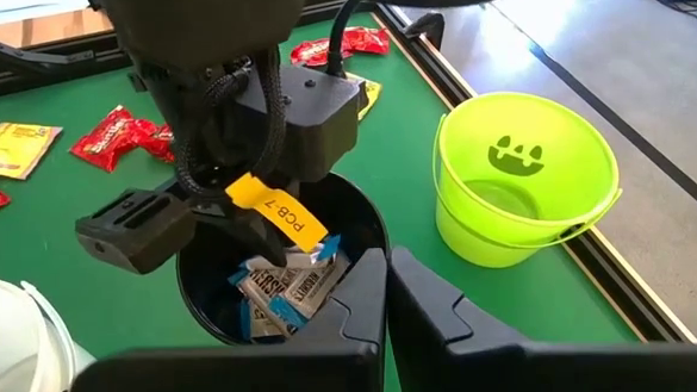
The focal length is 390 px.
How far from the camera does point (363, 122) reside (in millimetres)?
502

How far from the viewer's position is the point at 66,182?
1.443 ft

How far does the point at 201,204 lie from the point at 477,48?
85.55 inches

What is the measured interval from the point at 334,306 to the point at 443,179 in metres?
0.272

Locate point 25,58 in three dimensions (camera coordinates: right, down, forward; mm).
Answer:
(-420, -178, 505)

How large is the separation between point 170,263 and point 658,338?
0.462 meters

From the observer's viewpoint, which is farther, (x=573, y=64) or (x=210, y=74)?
(x=573, y=64)

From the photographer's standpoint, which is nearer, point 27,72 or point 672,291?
point 27,72

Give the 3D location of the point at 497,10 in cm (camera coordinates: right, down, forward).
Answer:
(89.4, -111.5, 230.4)

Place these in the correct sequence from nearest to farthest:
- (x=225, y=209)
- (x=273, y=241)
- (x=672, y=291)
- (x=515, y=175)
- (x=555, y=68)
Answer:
(x=225, y=209), (x=273, y=241), (x=515, y=175), (x=672, y=291), (x=555, y=68)

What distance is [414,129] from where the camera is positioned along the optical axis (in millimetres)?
497

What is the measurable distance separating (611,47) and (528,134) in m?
2.249

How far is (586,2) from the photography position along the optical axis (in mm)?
2349

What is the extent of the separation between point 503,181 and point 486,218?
0.149 m

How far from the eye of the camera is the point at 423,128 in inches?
19.63

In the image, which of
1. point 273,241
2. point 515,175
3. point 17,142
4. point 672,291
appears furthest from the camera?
point 672,291

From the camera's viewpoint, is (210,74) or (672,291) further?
(672,291)

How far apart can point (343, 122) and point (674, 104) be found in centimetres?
229.5

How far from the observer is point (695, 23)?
2.215m

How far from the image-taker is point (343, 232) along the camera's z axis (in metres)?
0.344

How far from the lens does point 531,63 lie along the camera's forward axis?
199.6 cm

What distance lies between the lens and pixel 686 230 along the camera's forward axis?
140.5 centimetres

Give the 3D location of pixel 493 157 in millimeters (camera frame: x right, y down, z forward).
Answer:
(158, -41, 418)
